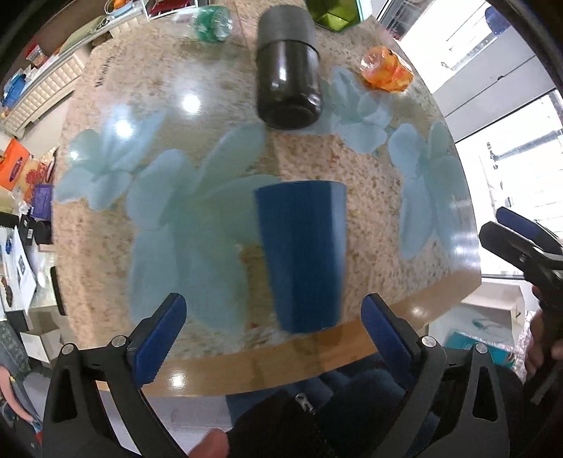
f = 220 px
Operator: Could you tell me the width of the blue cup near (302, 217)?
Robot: 6.1 cm.
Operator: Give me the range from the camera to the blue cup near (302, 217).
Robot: 14.6 cm.
